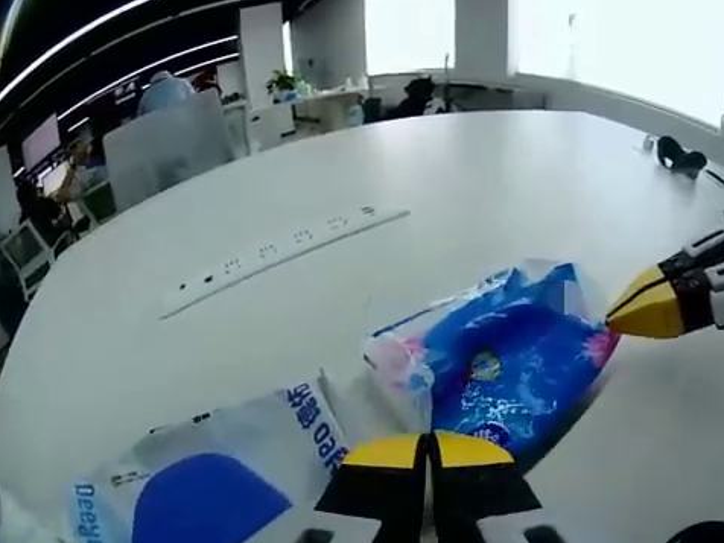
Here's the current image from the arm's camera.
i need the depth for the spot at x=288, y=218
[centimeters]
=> About 40.4 centimetres.
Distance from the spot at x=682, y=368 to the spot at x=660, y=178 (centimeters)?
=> approx 58.5 centimetres
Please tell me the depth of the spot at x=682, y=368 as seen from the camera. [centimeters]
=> Estimated at 13.6 centimetres.
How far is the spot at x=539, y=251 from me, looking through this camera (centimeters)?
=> It's 27.4 centimetres away.
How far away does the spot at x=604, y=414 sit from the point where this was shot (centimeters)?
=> Estimated at 13.5 centimetres.
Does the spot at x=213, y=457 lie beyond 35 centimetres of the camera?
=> no
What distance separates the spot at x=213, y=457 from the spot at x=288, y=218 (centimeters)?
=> Looks like 30.9 centimetres.
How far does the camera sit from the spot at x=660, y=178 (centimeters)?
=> 44.9 centimetres, roughly.
